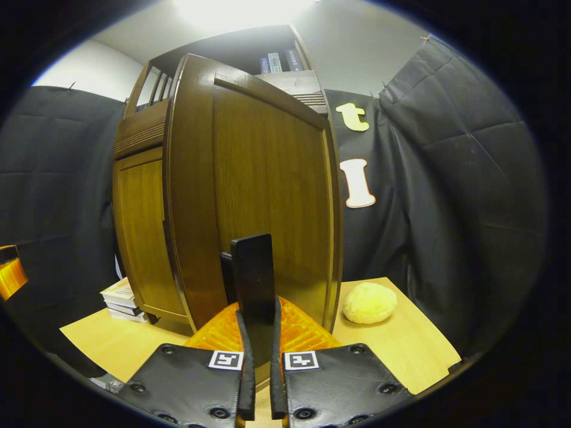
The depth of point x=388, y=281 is 78.7 cm.
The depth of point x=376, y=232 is 107.7 cm.
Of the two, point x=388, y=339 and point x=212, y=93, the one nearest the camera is point x=212, y=93.
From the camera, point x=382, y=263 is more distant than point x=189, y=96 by 97.6 cm.
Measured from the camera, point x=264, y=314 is 11.9 cm away.
